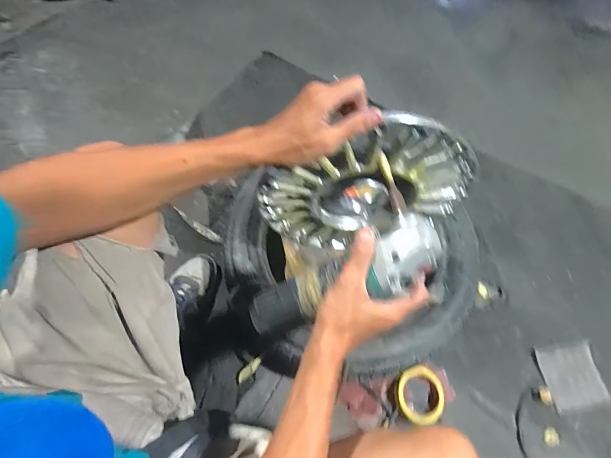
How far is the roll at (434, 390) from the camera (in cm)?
69.0
